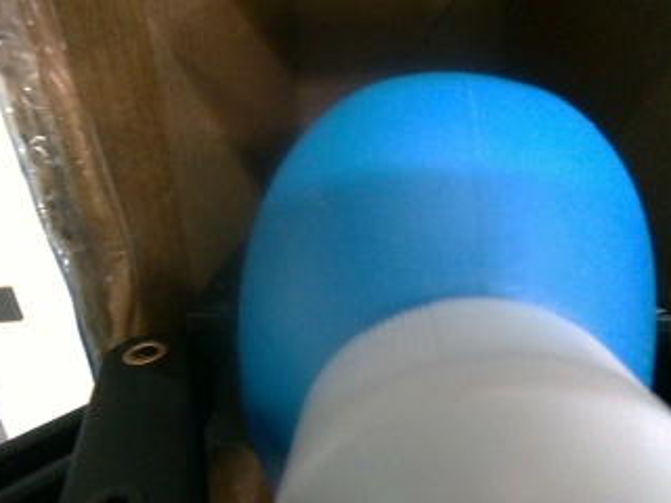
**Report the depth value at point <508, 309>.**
0.067 m

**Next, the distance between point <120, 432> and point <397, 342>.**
0.045 m

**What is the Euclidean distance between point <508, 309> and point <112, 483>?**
0.061 m

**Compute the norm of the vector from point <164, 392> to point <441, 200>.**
0.056 m

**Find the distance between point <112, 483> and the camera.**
0.063 m

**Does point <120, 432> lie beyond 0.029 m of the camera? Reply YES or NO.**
YES

